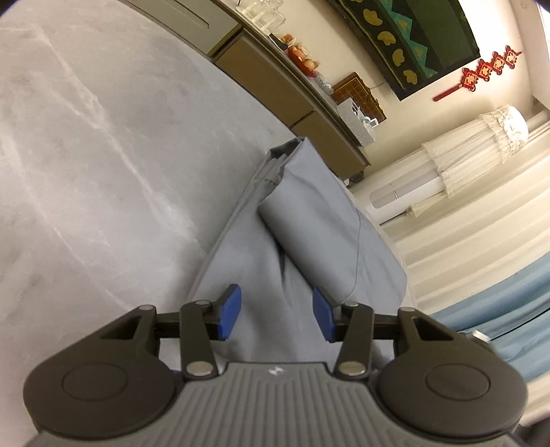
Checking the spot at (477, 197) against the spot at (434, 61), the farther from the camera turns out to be the spot at (477, 197).
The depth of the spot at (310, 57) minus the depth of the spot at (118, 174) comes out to 1.2 metres.
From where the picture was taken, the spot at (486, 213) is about 1.5 metres away.
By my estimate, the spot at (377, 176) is 1.8 metres from the camera.
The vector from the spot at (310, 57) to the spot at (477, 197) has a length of 1.6 metres.
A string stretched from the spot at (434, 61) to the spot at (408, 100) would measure 0.4 metres.
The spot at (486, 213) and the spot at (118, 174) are 2.2 metres apart.
